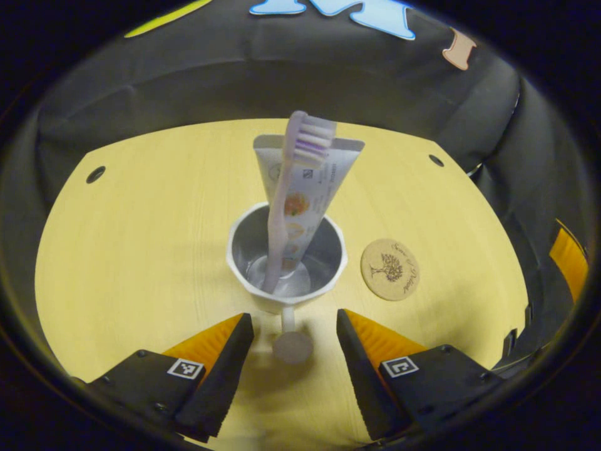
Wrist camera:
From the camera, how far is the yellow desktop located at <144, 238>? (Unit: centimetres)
It's about 20.6 centimetres away.
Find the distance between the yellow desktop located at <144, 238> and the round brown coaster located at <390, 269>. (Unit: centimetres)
About 33.3 centimetres, straight-line.
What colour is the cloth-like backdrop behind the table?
The backdrop behind the table is black or dark grey.
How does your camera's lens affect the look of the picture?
Wide-angle distortion with dark, rounded edges
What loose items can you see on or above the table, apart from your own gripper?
Cup, toothbrush, toothpaste tube, round coaster
